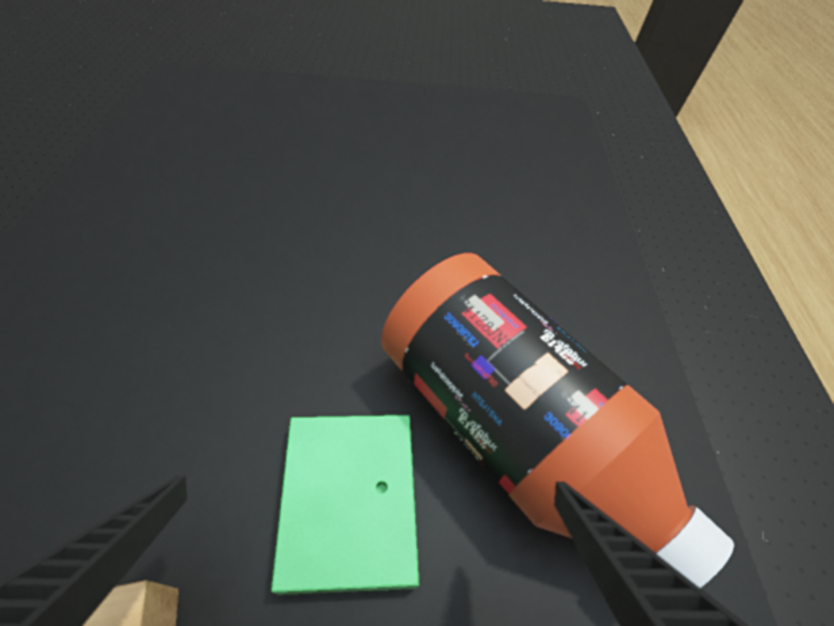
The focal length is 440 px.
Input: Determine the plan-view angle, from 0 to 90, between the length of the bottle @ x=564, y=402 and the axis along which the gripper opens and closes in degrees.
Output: 52
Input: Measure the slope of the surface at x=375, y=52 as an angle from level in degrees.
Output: 0
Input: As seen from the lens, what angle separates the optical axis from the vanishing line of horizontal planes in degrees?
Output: 52
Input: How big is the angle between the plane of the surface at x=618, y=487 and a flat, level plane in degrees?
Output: 43
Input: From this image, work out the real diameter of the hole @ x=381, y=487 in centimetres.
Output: 0.5
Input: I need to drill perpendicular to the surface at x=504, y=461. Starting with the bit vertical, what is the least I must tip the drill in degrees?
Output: 74
